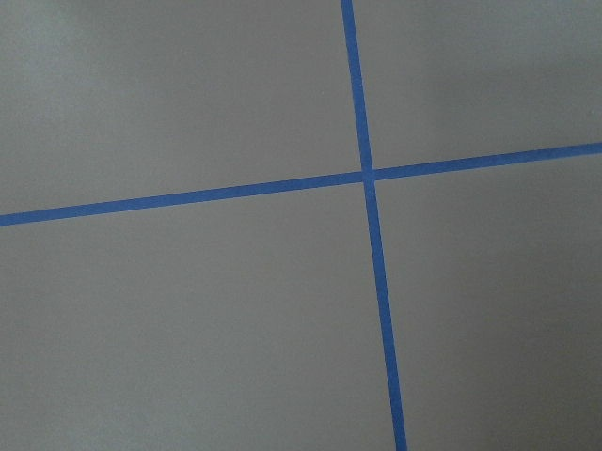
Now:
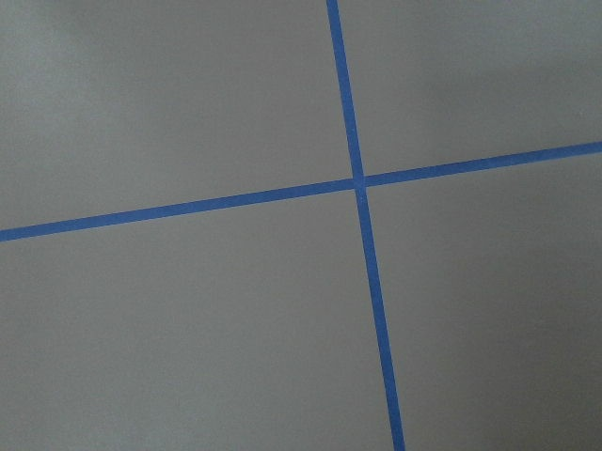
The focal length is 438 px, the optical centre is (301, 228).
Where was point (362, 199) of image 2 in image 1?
[370, 192]
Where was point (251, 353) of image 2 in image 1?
[255, 344]
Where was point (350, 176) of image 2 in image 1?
[359, 169]
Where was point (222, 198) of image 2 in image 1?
[229, 188]
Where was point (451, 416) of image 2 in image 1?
[453, 412]
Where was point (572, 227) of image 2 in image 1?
[579, 226]
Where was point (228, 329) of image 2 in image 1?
[232, 319]
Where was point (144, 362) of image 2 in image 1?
[147, 351]
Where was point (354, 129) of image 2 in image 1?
[364, 122]
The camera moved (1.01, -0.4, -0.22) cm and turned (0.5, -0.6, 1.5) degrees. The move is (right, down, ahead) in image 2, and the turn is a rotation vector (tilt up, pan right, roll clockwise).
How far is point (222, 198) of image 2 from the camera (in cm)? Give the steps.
Same point in image 1: (229, 188)
Lens distortion: small
With the camera's turn undone = (229, 188) rotated by (-0.5, 0.6, -1.5) degrees = (233, 194)
Shift in x = 233 − 222 = 11 px
Pixels from centre = 233 − 301 = -68 px
Depth = (focal length × move right − pixels from centre × move ahead) / shift = (438 × 1.01 − (-68) × (-0.22)) / 11 = (442.38 − 14.96) / 11 = 427.42 / 11 = 38.9 cm
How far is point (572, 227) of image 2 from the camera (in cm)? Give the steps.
Same point in image 1: (579, 226)
Lens distortion: small
With the camera's turn undone = (579, 226) rotated by (-0.5, 0.6, -1.5) degrees = (585, 222)
Shift in x = 585 − 572 = 13 px
Pixels from centre = 585 − 301 = 284 px
Depth = (focal length × move right − pixels from centre × move ahead) / shift = (438 × 1.01 − 284 × (-0.22)) / 13 = (442.38 − (-62.48)) / 13 = 504.86 / 13 = 38.8 cm
